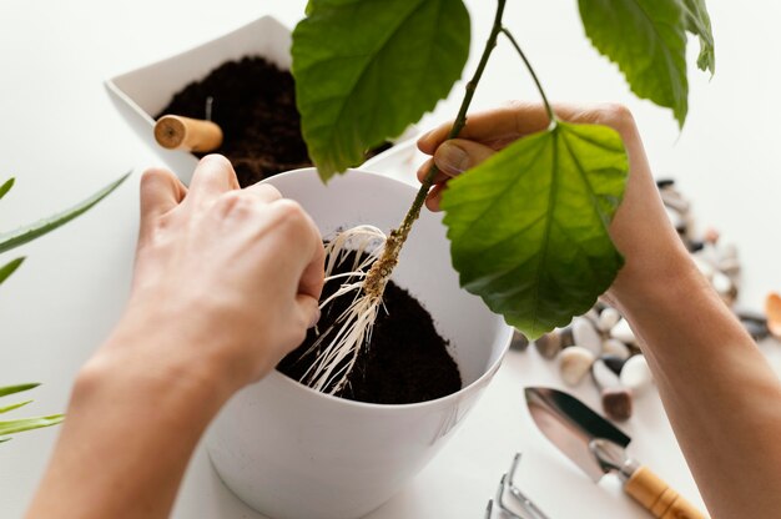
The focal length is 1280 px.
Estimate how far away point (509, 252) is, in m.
0.539
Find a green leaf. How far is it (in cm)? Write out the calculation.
Position in the image: (539, 225)
Edges: (499, 312), (584, 125)
Size in the image = sqrt((584 - 499)^2 + (312 - 125)^2) = 205 px
Physical size: about 8.5 cm
Depth = focal length * physical size / size in the image = 1280 * 8.5 / 205 = 53.1 cm
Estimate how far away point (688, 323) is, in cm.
66.1
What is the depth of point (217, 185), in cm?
58.7
